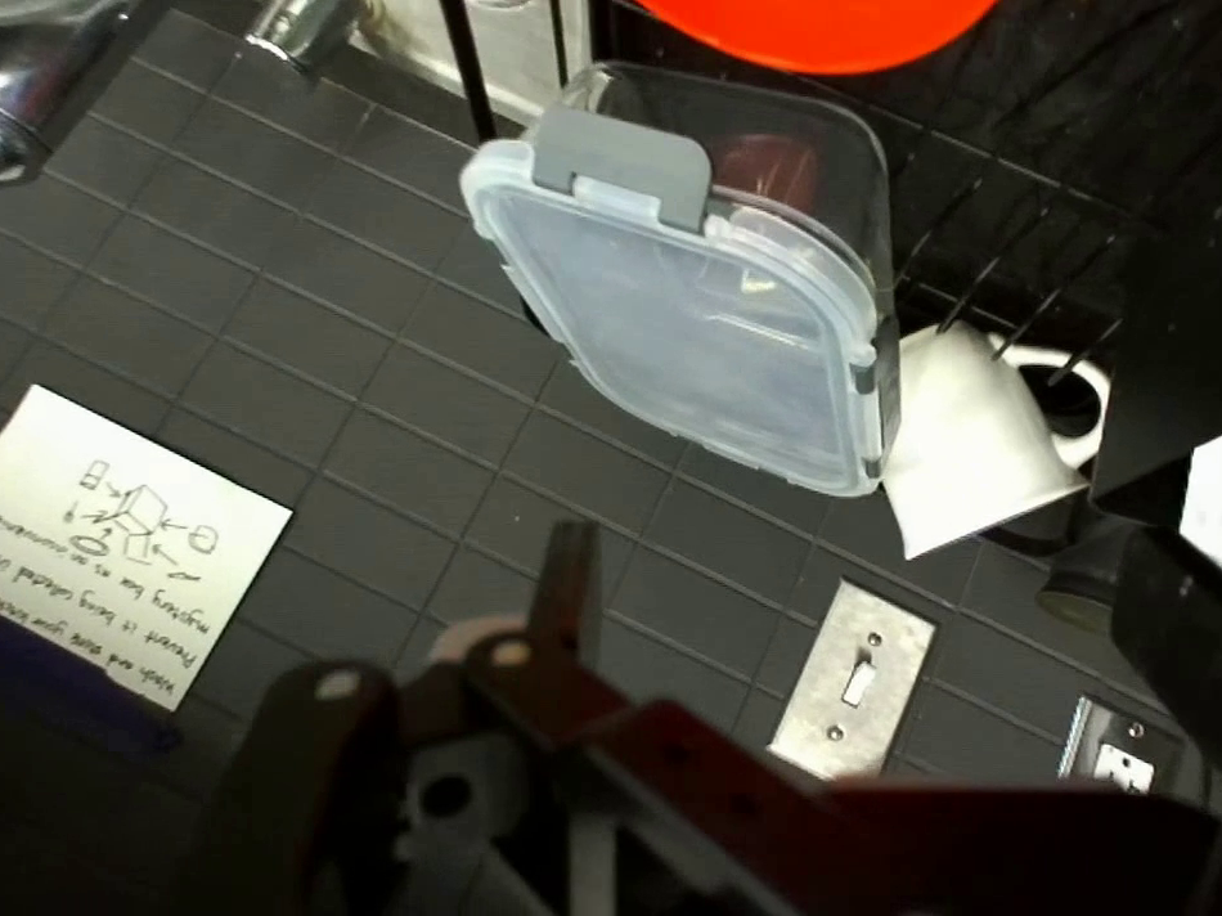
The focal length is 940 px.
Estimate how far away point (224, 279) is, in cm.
59.4
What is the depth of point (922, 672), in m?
0.572
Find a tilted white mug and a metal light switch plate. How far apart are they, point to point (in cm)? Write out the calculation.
Tilted white mug: pixel (970, 434), depth ≈ 43.5 cm
Metal light switch plate: pixel (856, 685), depth ≈ 56.6 cm
Offset in the image plane ≈ 15.1 cm
Depth offset = 56.6 − 43.5 = 13.1 cm
Straight-line distance = √(offset in the image plane² + depth offset²) = √(15.1² + 13.1²) = 20.0 cm
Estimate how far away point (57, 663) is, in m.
0.532
